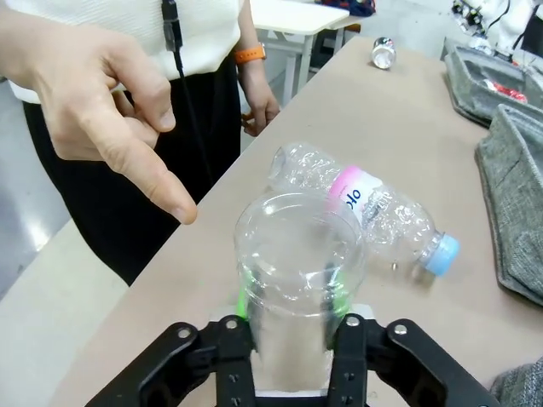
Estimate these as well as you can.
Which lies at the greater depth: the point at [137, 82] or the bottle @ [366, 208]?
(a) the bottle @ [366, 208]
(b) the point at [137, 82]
a
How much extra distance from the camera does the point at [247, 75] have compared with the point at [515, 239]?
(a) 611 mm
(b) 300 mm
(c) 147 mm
b
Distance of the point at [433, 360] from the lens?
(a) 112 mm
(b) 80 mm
b
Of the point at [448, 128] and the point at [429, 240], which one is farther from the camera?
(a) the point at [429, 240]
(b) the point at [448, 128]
b
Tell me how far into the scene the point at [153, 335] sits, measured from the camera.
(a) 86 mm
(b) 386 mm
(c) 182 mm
c
